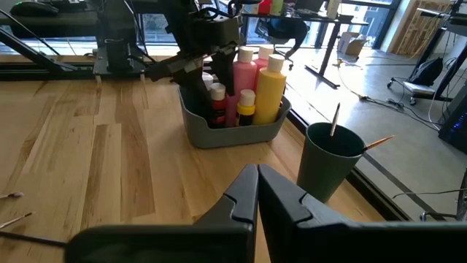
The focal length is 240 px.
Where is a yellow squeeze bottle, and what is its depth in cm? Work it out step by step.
Pixel: (270, 89)
Edge pixels: (264, 123), (276, 55)
Size in pixels = √((276 − 264)² + (123 − 55)²) = 69 px
Real size ≈ 12.6 cm
Depth = focal length × real size / size in pixels = 240 × 12.6 / 69 = 43.8 cm
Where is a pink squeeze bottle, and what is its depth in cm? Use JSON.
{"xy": [245, 82], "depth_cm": 43.2}
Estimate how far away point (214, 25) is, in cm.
33.6
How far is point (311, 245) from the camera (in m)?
0.049
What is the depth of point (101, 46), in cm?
59.6
